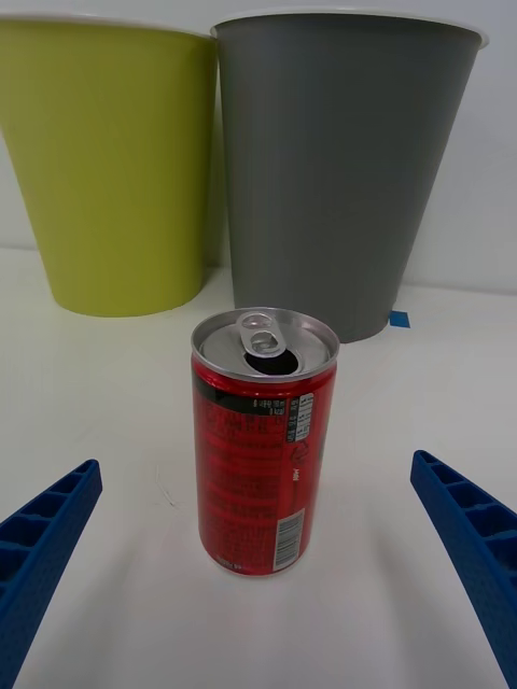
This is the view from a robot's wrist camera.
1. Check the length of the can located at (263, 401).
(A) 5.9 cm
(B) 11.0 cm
(B)
